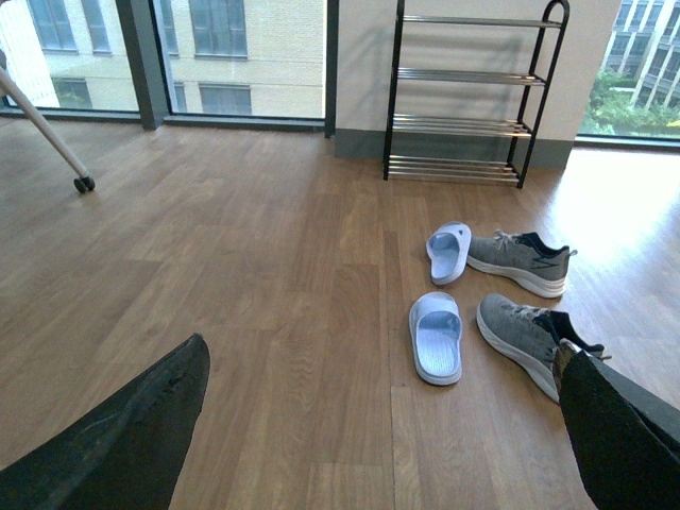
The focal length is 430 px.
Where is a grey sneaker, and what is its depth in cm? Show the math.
Position in the image: (521, 257)
Edge pixels: (472, 237), (565, 276)
Size in the image = sqrt((565 - 472)^2 + (276 - 237)^2) = 101 px
Actual size: about 22.5 cm
Distance = focal length * actual size / size in the image = 430 * 22.5 / 101 = 95.8 cm
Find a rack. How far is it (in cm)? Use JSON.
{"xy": [494, 172], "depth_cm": 156.7}
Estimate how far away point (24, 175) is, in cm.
151.9
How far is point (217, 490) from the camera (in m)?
0.57
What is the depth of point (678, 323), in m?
0.88
